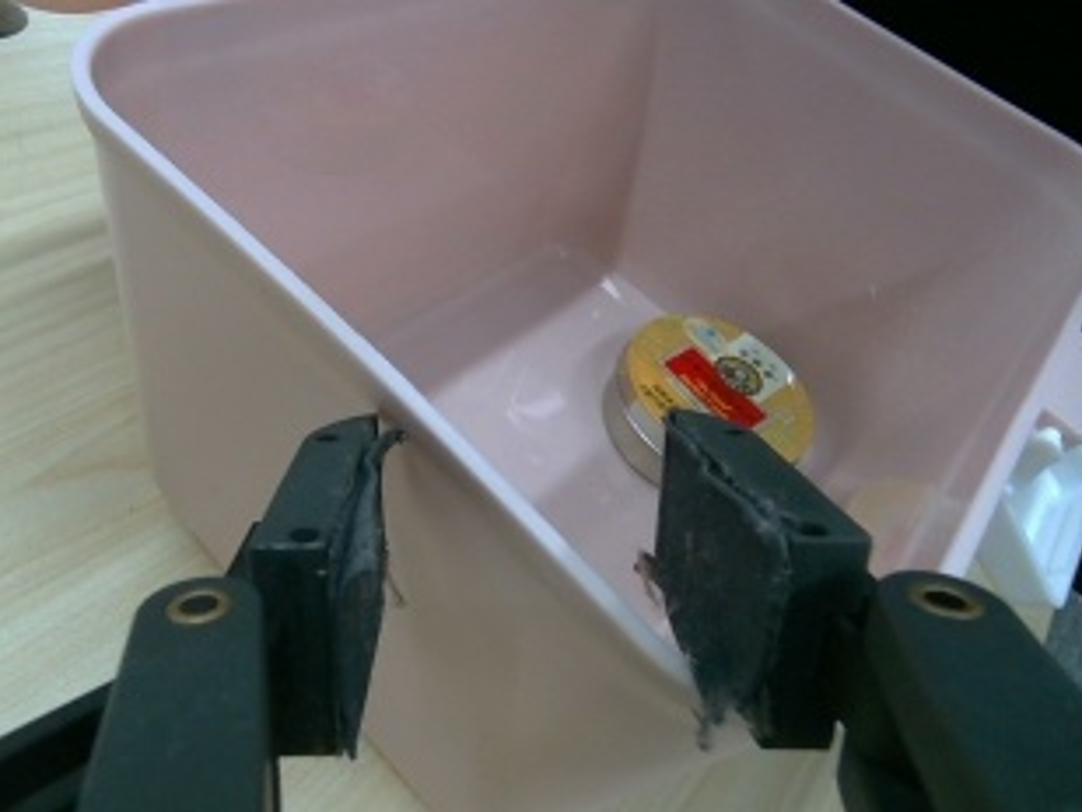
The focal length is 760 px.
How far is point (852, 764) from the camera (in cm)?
6.9
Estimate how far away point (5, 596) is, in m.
0.192
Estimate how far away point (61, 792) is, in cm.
6.2
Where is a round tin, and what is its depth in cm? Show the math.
Pixel: (695, 365)
Edge pixels: (602, 407), (796, 378)
Size in the image = sqrt((796 - 602)**2 + (407 - 378)**2) = 196 px
Actual size ~ 7.6 cm
Depth = focal length * actual size / size in the image = 760 * 7.6 / 196 = 29.5 cm
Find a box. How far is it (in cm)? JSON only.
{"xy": [428, 183], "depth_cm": 25.4}
